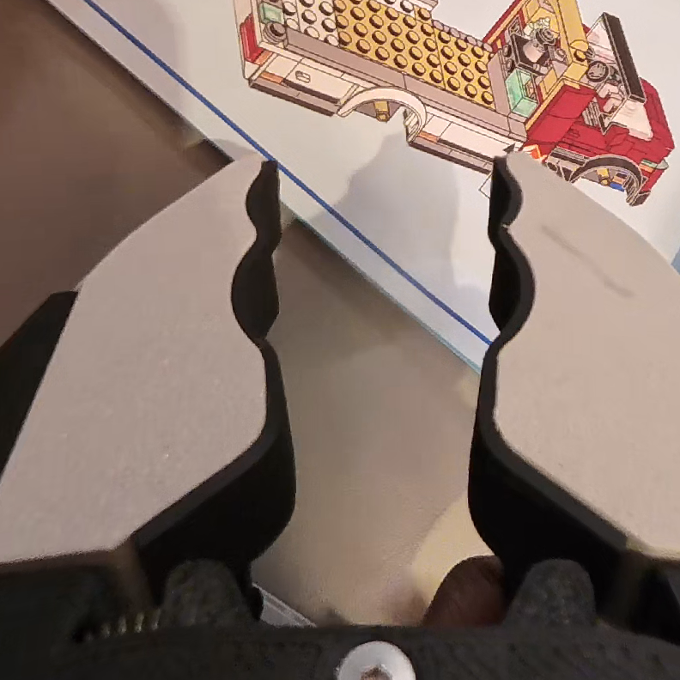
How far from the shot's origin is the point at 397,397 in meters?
0.177

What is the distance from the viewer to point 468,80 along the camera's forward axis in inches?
6.80

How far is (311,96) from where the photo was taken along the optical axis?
6.46 inches

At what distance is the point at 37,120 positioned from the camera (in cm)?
15.3
